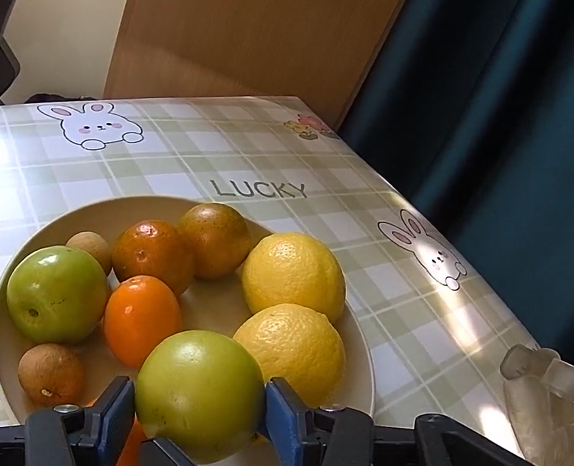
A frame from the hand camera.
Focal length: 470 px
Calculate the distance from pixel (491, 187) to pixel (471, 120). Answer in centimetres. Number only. 8.7
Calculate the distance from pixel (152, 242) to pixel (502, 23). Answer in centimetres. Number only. 49.0
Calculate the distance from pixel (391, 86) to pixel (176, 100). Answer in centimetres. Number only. 28.6
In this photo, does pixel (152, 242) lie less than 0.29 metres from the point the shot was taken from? Yes
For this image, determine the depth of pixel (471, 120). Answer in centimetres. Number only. 52.5
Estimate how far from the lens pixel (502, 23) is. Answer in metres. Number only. 0.475
